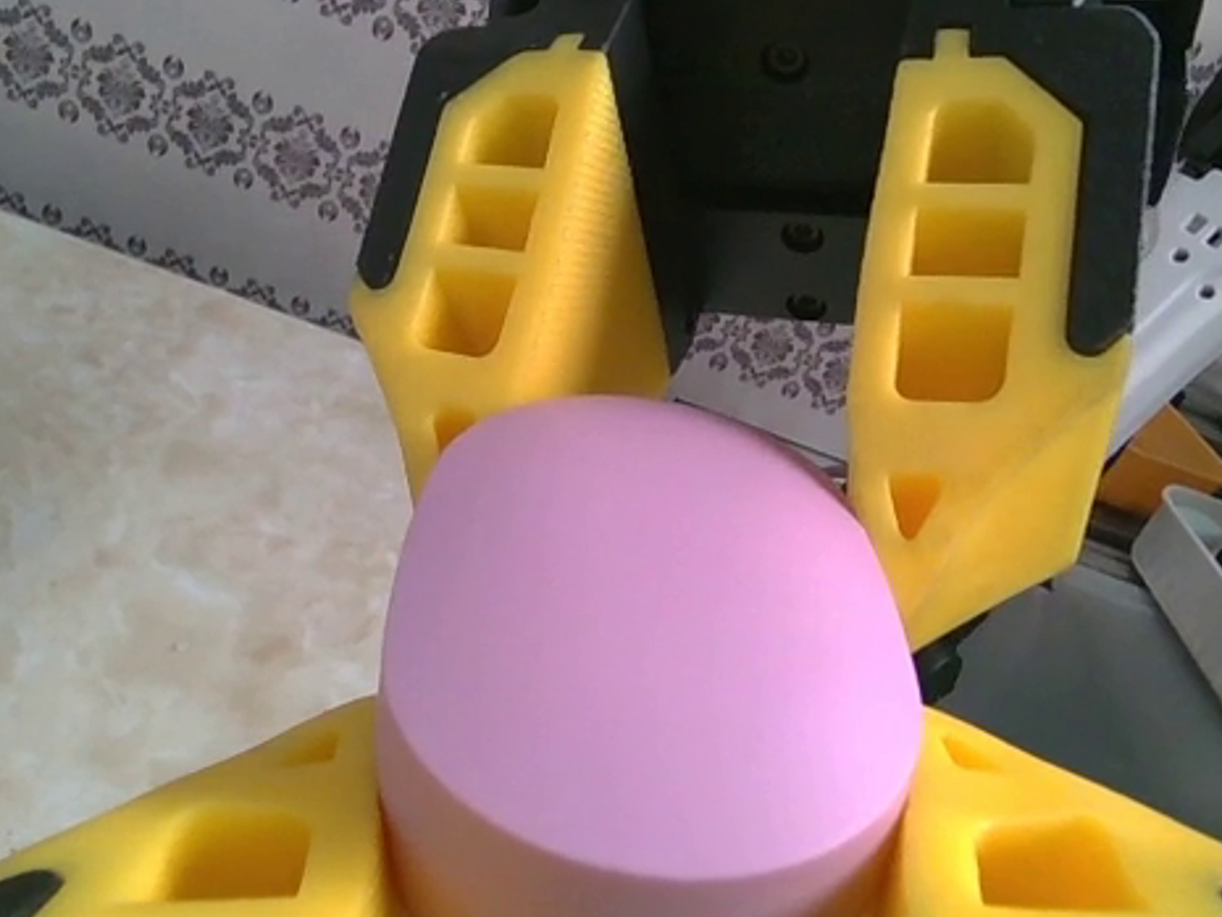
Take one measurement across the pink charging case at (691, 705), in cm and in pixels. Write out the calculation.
Real span ≈ 3.8 cm
Edges: (379, 705), (918, 705)
Apparent span = 918 − 379 = 539 px
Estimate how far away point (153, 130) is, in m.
0.687
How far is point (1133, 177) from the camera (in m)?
0.100
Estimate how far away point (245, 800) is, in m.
0.072
